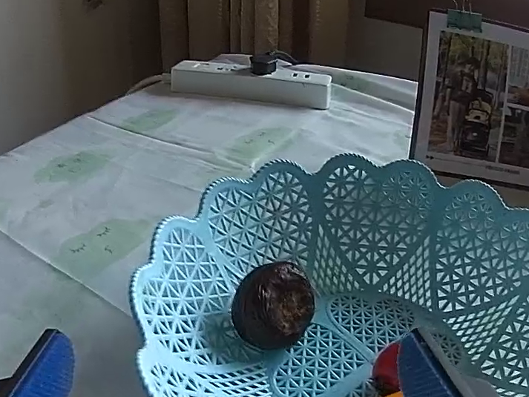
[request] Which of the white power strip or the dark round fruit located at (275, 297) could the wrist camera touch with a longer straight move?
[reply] the white power strip
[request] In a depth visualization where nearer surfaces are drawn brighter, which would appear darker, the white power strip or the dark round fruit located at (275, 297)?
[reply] the white power strip
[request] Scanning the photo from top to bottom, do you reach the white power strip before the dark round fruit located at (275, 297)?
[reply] yes
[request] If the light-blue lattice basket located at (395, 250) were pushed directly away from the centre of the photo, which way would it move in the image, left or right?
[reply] right
